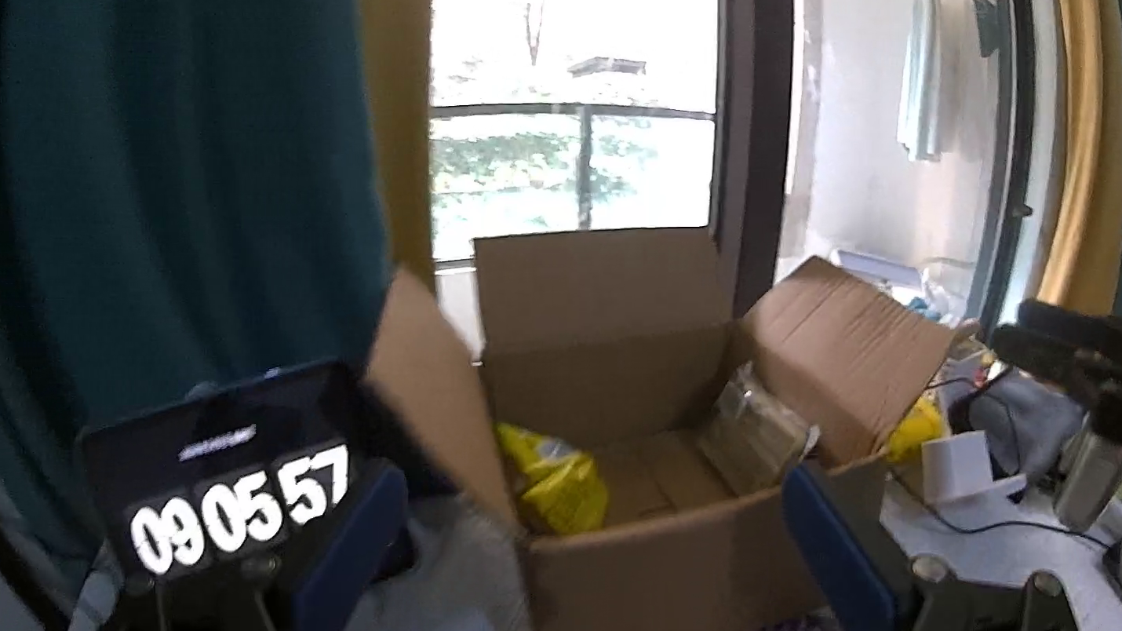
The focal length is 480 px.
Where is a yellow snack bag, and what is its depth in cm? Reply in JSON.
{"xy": [568, 498], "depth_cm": 30.9}
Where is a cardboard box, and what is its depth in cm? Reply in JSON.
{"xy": [616, 342], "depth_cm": 47.0}
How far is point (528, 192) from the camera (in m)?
1.879
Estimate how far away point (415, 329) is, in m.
0.286
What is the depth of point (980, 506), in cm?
37.7
